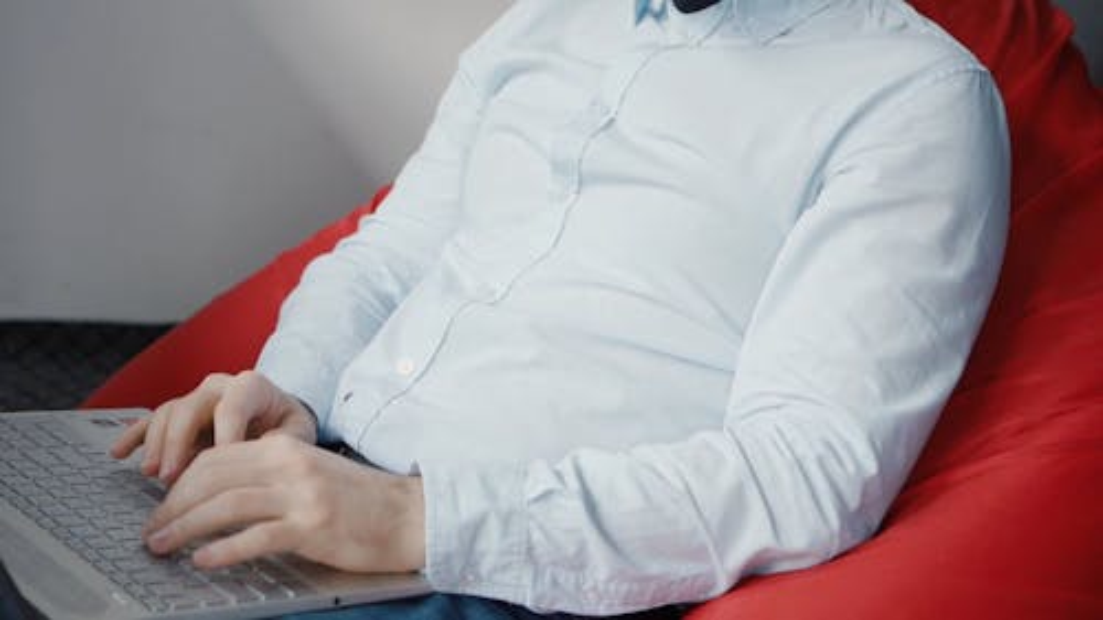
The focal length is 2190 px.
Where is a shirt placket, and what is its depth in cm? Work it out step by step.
Position in the image: (486, 270)
Edge pixels: (345, 433), (667, 45)
Apparent size = √((667 - 345)² + (433 - 45)²) = 504 px
Physical size ≈ 43.0 cm
Distance = focal length · physical size / apparent size = 2190 · 43.0 / 504 = 186.8 cm
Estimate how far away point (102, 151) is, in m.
2.68
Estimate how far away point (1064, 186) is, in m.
1.94
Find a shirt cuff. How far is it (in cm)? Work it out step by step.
Position in the image: (477, 530)
Edge pixels: (459, 464), (497, 599)
Apparent size = √((497 - 459)² + (599 - 464)²) = 140 px
Physical size ≈ 10.0 cm
Distance = focal length · physical size / apparent size = 2190 · 10.0 / 140 = 156.4 cm
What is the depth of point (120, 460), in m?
1.73
